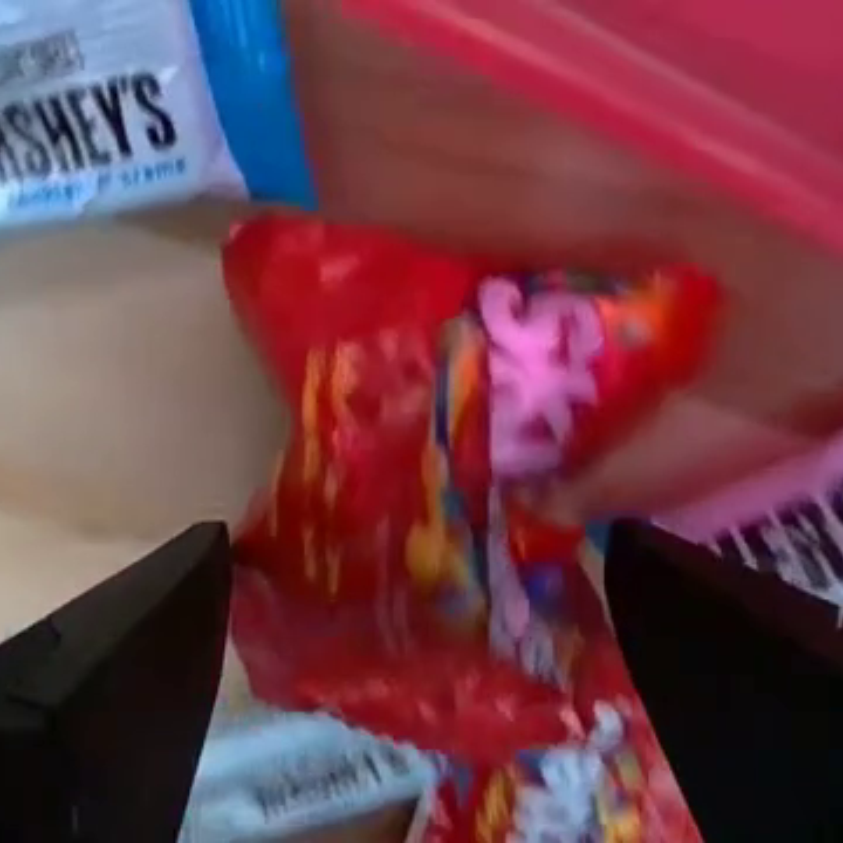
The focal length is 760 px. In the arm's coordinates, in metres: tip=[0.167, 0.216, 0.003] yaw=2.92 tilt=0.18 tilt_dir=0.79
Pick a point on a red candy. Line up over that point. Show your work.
Red candy: at (471, 469)
Going straight down, the gripper lands at: (430, 550)
Offset right in the picture ≈ 0.004 m
Offset up in the picture ≈ 0.017 m
Picture right, in the arm's axes = (cos(yaw), sin(yaw)) = (cos(2.92), sin(2.92)) = (-0.976, 0.220)
Picture up, in the arm's axes = (-sin(yaw), cos(yaw)) = (-0.220, -0.976)
Move = offset right × picture right + offset up × picture up = 0.004 × (-0.976, 0.220) + 0.017 × (-0.220, -0.976) = (-0.008, -0.016) m
Target = tip + move = (0.167, 0.216) + (-0.008, -0.016) = (0.159, 0.200) m
Distance to move = √((-0.008)² + (-0.016)²) = 0.018 m
Already lined up (within 0.02 m)? 0.018 < 0.02, so yes
